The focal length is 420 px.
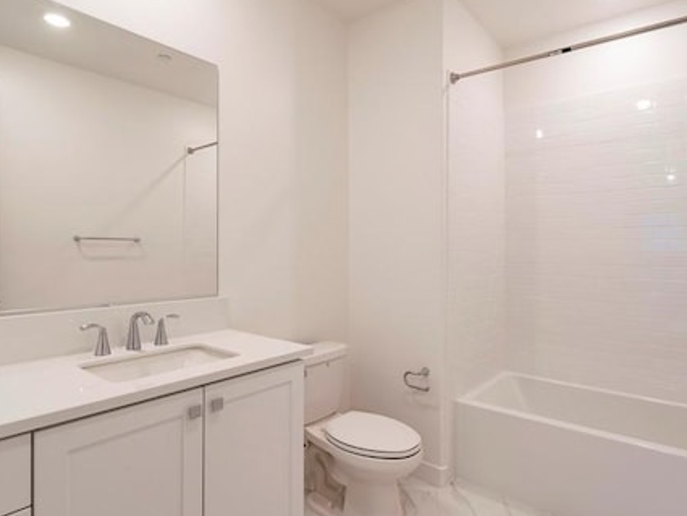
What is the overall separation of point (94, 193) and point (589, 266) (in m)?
2.58

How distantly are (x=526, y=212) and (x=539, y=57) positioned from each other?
3.35ft

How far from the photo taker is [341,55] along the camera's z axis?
253 centimetres

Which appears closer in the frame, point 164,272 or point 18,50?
point 18,50

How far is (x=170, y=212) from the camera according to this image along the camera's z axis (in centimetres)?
177

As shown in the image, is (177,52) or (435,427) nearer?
(177,52)

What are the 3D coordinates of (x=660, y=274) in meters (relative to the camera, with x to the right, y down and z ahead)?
(1.78, 0.09, 2.27)

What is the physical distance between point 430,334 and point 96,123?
173cm

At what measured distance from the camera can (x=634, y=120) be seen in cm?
234

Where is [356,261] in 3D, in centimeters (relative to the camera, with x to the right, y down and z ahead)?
(9, 2, 251)

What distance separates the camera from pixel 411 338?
89.4 inches

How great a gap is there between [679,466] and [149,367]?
6.81ft

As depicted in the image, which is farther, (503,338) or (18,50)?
(503,338)

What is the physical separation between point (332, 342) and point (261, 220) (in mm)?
803

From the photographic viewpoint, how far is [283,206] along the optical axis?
85.4 inches

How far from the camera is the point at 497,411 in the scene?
210cm

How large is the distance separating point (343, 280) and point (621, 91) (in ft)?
6.48

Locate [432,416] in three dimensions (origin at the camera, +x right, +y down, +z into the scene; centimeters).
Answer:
(47, 84, 220)

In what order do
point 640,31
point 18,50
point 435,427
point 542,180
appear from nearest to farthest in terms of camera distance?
point 18,50 < point 640,31 < point 435,427 < point 542,180

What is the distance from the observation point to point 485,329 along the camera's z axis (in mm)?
2568

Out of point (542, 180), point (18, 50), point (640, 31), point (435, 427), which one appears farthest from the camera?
point (542, 180)

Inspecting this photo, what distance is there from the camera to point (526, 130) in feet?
8.96

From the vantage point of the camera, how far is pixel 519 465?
6.59 feet
